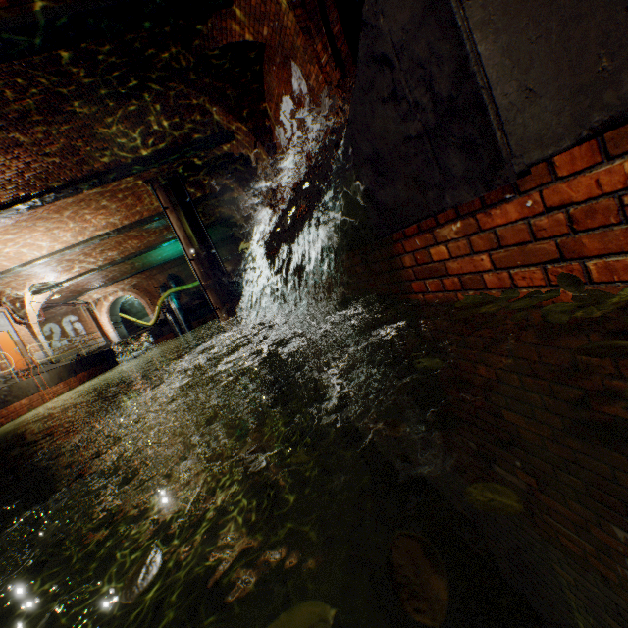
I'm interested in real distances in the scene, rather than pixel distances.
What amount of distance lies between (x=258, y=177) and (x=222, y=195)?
2.35m

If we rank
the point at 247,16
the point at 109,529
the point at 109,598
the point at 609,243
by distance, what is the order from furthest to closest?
the point at 109,529
the point at 109,598
the point at 247,16
the point at 609,243

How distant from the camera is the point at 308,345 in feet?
26.2

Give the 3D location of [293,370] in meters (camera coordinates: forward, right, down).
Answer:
(13.63, -0.87, 2.45)

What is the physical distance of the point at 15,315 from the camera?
16.8 meters

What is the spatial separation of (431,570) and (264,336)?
2677 centimetres

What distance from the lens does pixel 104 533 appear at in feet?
29.9

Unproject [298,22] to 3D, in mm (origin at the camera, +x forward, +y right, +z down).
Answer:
(5500, -266, -5113)

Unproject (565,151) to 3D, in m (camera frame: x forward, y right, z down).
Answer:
(0.98, 0.78, -0.51)

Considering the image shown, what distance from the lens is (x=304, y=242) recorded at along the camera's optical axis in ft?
14.3

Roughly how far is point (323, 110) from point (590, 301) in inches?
260

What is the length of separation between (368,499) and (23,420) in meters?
13.0

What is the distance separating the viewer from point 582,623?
2.21m

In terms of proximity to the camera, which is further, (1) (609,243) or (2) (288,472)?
(2) (288,472)

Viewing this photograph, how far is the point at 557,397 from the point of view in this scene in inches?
59.9

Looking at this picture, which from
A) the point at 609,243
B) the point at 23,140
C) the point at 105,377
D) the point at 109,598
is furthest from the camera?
the point at 105,377

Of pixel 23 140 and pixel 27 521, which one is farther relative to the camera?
pixel 27 521

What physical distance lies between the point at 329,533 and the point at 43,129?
34.6 feet

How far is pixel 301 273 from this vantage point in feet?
15.6

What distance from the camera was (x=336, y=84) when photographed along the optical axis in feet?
18.7

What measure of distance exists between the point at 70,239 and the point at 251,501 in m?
12.8

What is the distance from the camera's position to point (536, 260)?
51.3 inches

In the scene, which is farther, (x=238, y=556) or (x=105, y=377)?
(x=105, y=377)
